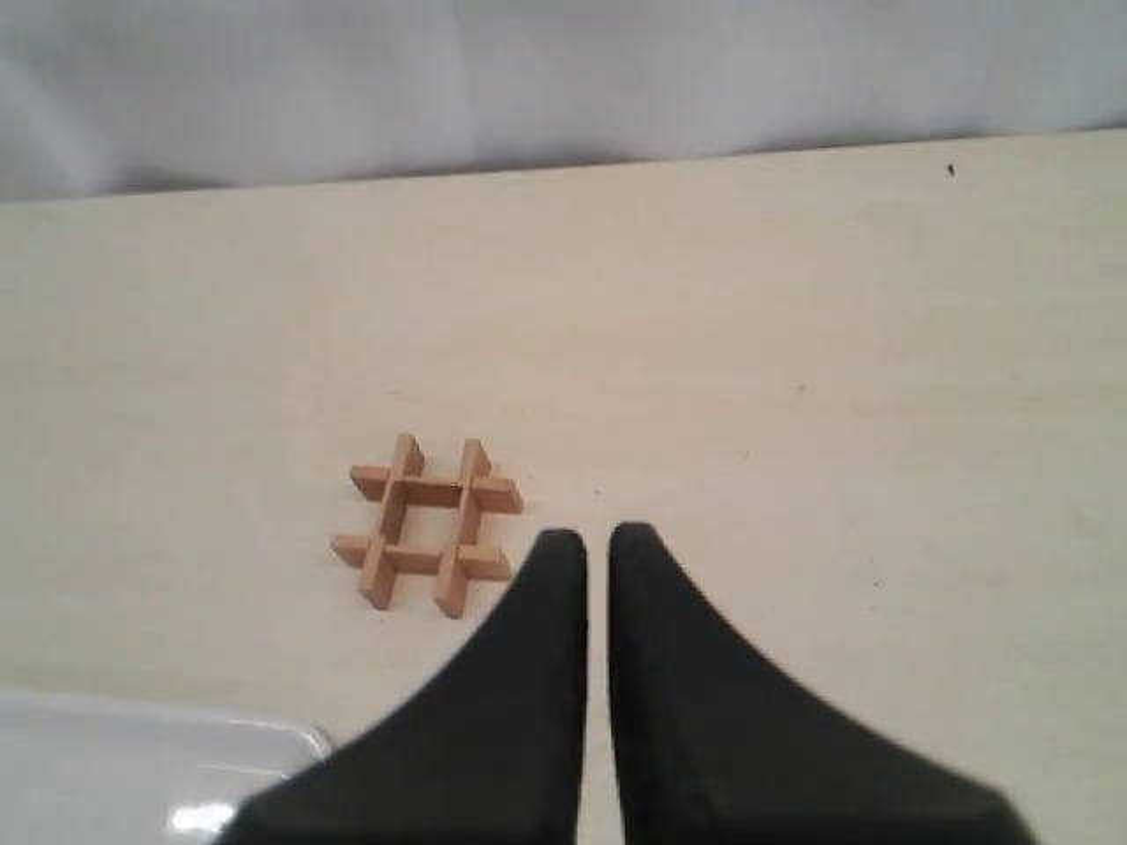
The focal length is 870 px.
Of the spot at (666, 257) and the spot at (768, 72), the spot at (768, 72) is higher.
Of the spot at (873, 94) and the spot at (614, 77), the spot at (614, 77) is higher.
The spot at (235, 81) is 7.0 cm above the table.
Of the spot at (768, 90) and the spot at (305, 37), the spot at (305, 37) is higher.
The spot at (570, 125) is 2.4 cm above the table.
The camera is 35.4 cm above the table.
